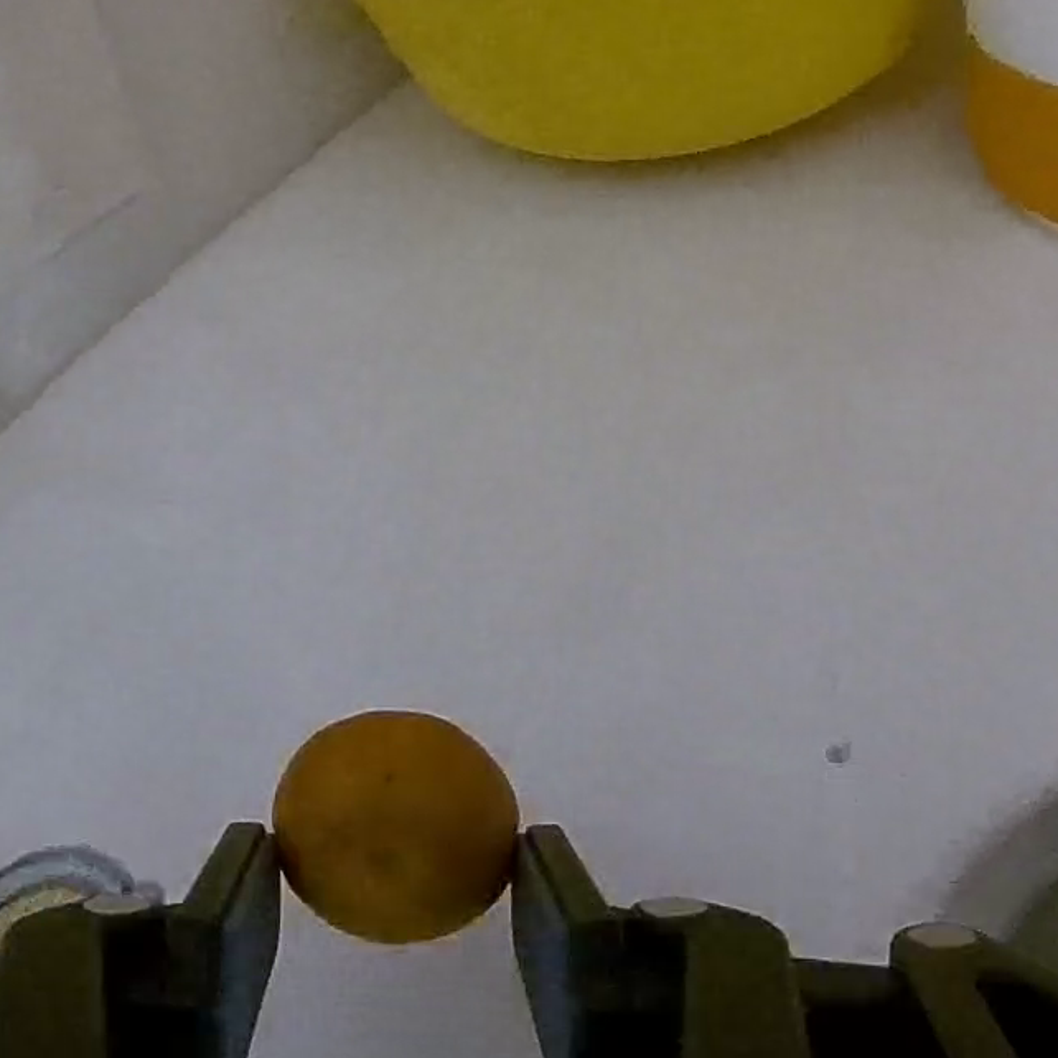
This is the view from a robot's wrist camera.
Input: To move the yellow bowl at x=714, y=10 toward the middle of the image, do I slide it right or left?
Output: left
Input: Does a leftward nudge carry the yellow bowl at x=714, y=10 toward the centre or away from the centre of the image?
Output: toward the centre
